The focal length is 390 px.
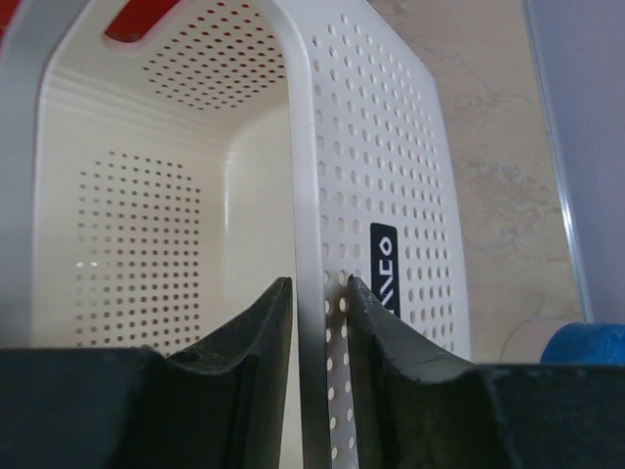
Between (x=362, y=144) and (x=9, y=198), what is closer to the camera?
(x=362, y=144)

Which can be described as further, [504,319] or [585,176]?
[585,176]

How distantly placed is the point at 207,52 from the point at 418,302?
0.737ft

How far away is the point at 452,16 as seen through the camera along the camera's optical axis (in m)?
0.495

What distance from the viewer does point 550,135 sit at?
1.655 feet

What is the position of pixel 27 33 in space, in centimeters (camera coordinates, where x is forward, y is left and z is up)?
(24.7, 19.0, 13.4)

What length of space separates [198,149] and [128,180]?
6.8 centimetres

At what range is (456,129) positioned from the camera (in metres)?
0.473

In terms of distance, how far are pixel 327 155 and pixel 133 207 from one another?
24.5 centimetres

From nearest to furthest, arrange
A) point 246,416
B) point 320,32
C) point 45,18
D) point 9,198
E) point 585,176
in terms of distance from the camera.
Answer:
point 246,416
point 320,32
point 45,18
point 9,198
point 585,176

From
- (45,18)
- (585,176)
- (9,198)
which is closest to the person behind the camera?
(45,18)

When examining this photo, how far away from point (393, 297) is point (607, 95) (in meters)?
0.472

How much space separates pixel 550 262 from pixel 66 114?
530 millimetres

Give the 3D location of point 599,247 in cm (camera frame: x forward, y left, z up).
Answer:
(48.8, -35.9, -0.9)

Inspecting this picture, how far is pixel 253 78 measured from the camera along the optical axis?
301mm

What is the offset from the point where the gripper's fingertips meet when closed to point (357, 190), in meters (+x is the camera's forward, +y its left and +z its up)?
(0.020, -0.018, 0.040)

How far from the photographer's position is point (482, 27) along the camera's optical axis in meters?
0.501

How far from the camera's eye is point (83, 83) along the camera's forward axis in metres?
0.295

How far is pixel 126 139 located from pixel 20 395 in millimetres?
343

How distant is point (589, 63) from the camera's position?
48.3 cm

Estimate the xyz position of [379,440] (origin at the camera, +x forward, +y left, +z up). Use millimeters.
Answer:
(64, -10, -33)

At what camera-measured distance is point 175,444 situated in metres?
0.042

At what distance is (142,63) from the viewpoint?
0.927 feet

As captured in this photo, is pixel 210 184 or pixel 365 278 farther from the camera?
pixel 210 184

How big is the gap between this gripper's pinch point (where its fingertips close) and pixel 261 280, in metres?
0.189

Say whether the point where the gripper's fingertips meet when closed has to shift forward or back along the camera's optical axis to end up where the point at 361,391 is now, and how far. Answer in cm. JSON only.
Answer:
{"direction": "back", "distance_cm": 6.0}

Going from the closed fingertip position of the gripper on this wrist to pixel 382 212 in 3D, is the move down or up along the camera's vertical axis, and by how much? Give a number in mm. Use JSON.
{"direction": "up", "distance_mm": 31}
